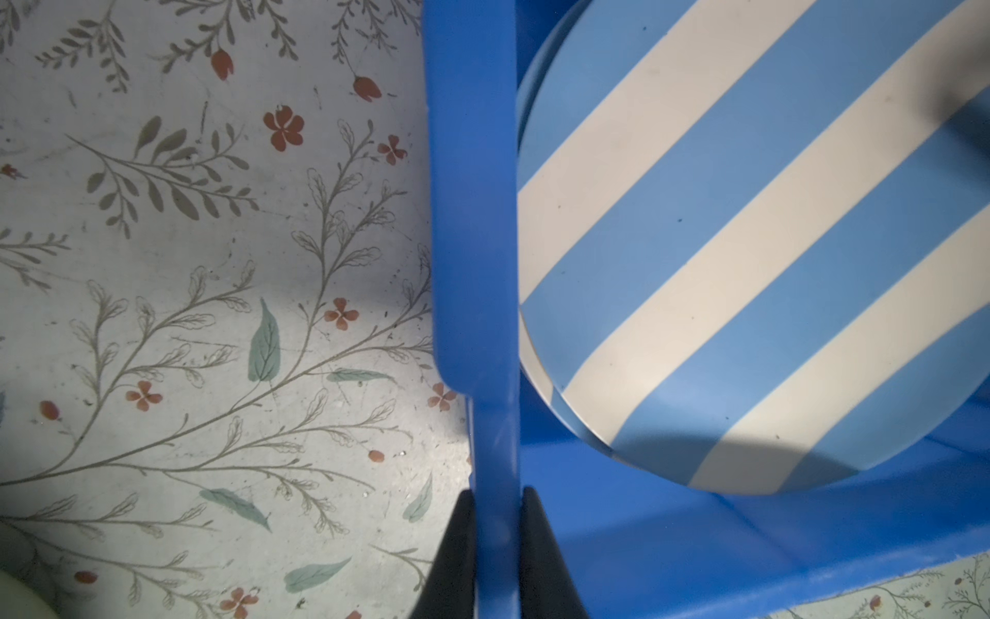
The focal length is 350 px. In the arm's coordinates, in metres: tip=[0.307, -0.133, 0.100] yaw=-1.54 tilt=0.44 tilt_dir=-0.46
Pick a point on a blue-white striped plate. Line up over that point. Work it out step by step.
Blue-white striped plate: at (754, 164)
Spot straight below the gripper: (492, 511)
Offset right in the image ≈ 0.104 m
Offset up in the image ≈ 0.099 m
Image right, in the arm's axes = (cos(yaw), sin(yaw)) = (cos(-1.54), sin(-1.54)) = (0.031, -1.000)
Image up, in the arm's axes = (-sin(yaw), cos(yaw)) = (1.000, 0.031)
Move = offset right × image right + offset up × image up = 0.104 × (0.031, -1.000) + 0.099 × (1.000, 0.031) = (0.102, -0.101) m
New position = tip + move = (0.307, -0.133) + (0.102, -0.101) = (0.409, -0.234) m
Length of the move = √(0.102² + (-0.101)²) = 0.144 m
Lined up before moving (within 0.02 m)? 0.144 ≥ 0.02, so no
